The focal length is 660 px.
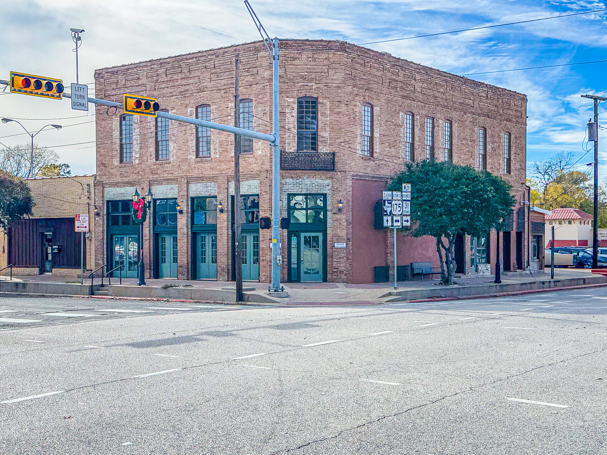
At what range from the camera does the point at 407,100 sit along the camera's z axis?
3261cm

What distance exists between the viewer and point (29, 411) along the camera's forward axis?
282 inches

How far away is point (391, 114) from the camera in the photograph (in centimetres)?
3175

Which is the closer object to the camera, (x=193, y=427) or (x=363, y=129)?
(x=193, y=427)

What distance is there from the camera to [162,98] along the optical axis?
32177 mm

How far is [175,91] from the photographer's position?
31.7 metres

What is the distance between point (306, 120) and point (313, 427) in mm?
23684

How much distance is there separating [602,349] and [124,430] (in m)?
8.22

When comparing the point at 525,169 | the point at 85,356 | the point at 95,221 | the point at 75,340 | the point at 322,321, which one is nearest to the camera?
the point at 85,356

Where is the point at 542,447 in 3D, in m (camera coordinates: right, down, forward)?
(2.11, 1.94, 5.85)

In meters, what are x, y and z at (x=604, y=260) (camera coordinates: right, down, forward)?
(23.49, 2.56, 52.07)

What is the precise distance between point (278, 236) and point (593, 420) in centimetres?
1756

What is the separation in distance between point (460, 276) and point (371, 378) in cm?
2761

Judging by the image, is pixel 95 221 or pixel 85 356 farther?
pixel 95 221

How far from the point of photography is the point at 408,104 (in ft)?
107

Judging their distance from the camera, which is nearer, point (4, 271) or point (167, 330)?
point (167, 330)

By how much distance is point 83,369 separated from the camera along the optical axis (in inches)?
375

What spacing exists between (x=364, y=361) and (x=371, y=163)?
21.3 metres

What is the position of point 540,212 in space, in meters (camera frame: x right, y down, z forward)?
(15.90, -1.02, 44.67)

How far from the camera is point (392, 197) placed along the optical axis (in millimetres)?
24822

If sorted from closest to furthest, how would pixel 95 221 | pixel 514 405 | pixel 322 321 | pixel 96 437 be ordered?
pixel 96 437
pixel 514 405
pixel 322 321
pixel 95 221

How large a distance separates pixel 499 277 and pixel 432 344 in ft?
64.3

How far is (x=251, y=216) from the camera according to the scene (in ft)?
83.7
